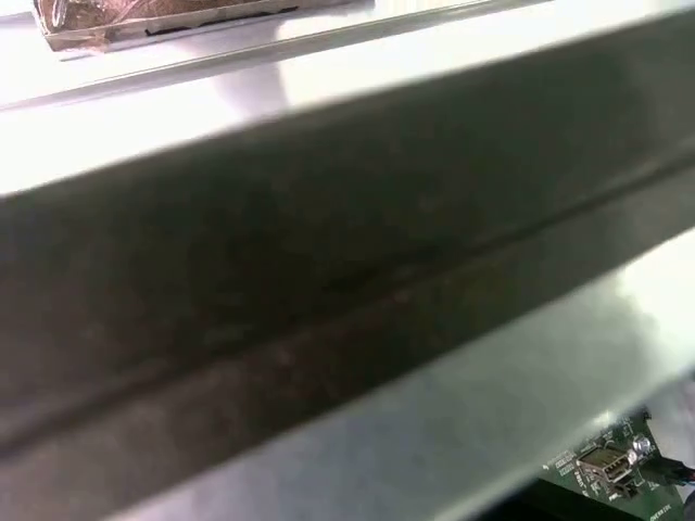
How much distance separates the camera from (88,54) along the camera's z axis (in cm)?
18.8

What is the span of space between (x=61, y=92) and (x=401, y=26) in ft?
0.549

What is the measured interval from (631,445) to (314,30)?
249 mm

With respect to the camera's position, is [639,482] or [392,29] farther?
[392,29]

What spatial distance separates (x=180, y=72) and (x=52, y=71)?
0.052 m

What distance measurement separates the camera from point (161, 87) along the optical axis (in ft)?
0.622

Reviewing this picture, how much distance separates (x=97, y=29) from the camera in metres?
0.183

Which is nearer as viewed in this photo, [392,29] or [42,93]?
[42,93]

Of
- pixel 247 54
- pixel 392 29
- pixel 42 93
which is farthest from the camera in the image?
pixel 392 29

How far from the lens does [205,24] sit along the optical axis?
0.202 metres

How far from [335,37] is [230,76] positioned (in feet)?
0.197

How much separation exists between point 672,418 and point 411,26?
24.5cm

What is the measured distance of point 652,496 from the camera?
191 millimetres

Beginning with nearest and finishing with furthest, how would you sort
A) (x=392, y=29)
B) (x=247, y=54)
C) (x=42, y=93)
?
(x=42, y=93) → (x=247, y=54) → (x=392, y=29)

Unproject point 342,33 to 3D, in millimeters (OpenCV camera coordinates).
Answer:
(-1, -120, 220)

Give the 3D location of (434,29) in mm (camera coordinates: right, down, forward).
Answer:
(49, -128, 233)

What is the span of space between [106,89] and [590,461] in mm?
264

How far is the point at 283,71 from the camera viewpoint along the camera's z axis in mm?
204

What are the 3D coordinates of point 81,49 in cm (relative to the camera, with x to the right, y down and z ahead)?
(-11.6, -9.5, 18.7)

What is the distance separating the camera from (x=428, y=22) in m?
0.234

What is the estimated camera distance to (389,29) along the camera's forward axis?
227mm

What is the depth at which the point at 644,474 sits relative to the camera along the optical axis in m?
0.192
